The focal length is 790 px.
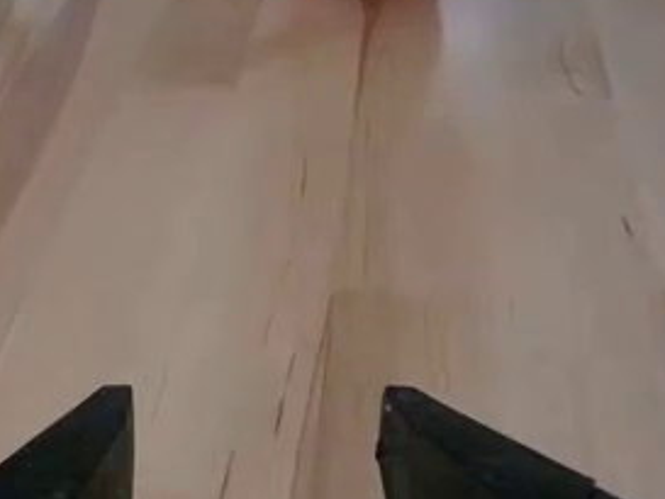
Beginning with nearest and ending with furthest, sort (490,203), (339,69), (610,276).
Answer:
(610,276) → (490,203) → (339,69)

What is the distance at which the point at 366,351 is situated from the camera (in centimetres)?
22.2

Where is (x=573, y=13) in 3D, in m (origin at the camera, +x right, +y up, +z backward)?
(0.098, 0.098, -0.356)

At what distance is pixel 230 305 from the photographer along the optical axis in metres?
0.231

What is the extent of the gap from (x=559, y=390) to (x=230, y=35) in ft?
0.671

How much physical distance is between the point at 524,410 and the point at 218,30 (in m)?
0.212

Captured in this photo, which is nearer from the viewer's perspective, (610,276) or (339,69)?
(610,276)

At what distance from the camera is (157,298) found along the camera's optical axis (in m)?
0.231

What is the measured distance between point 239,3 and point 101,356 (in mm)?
203

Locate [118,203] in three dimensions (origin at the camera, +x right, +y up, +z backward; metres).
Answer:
(-0.073, 0.016, -0.261)

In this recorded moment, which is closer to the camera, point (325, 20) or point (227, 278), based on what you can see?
point (227, 278)

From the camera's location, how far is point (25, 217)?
25.4cm

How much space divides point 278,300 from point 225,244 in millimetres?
29

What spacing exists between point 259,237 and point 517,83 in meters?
0.126

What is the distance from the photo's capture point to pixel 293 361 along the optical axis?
217 millimetres

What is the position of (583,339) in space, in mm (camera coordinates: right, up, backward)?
(67, -25, -229)

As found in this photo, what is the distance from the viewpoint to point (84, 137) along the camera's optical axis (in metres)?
0.286

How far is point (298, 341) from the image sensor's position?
22.2 cm

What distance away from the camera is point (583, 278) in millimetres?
245

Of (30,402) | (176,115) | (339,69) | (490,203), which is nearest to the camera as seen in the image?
(30,402)

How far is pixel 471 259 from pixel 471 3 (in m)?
0.157

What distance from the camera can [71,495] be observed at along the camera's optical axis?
6.9 cm

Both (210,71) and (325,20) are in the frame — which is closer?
(210,71)
